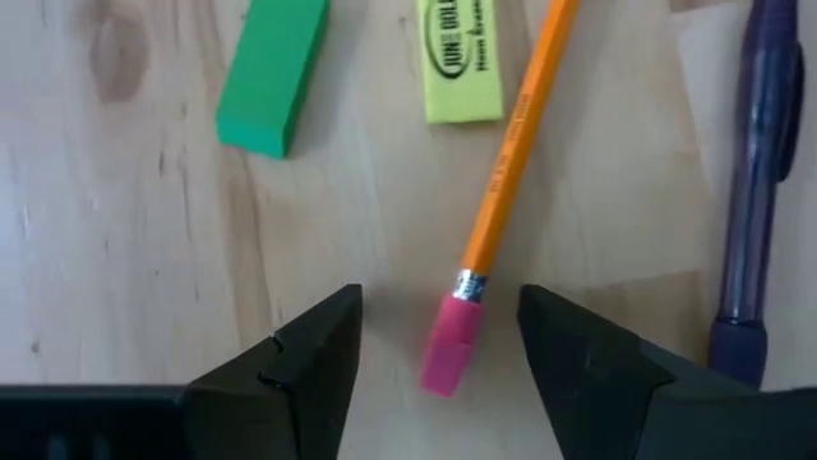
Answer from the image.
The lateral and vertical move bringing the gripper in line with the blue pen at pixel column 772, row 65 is 0.083 m right and 0.060 m up.
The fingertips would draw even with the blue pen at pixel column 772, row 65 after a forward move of 0.018 m.
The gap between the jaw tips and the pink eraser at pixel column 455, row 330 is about 0.008 m.
